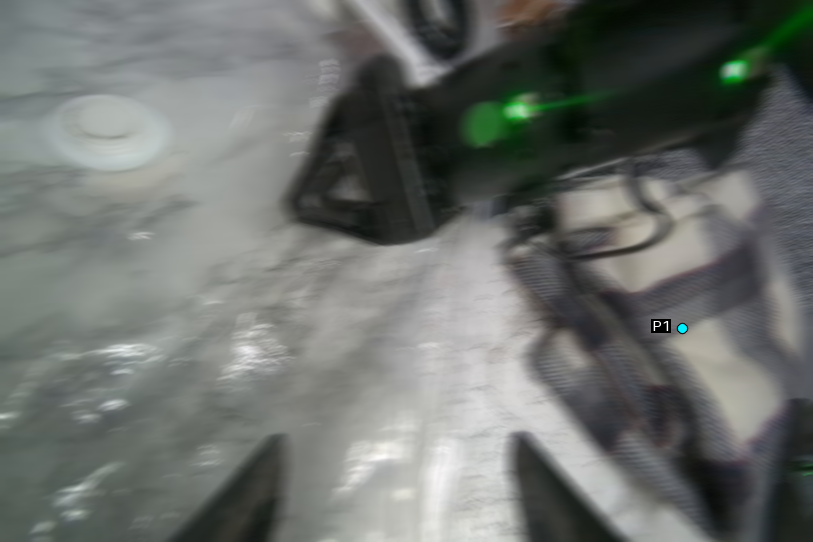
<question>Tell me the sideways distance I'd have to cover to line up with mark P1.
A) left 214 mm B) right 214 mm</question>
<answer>B</answer>
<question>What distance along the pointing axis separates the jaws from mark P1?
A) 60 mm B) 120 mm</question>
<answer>B</answer>
